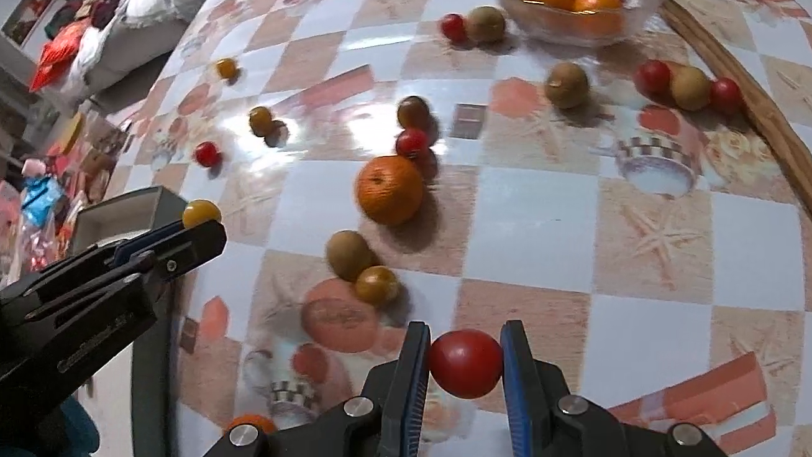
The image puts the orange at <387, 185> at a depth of 18.5 cm.
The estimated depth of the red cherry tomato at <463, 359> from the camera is 10.4 cm.
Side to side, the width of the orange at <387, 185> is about 3.5 cm.
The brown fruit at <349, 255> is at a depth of 18.7 cm.
